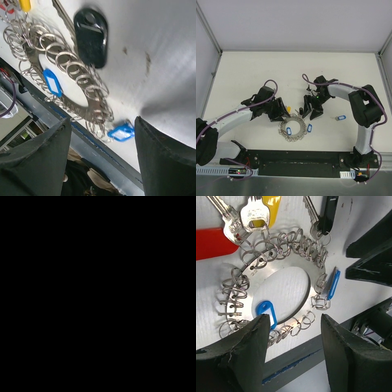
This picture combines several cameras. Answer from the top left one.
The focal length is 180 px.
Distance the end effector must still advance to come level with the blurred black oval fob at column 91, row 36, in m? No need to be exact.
The blurred black oval fob at column 91, row 36 is 0.02 m ahead.
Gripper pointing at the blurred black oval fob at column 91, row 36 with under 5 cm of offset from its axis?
No.
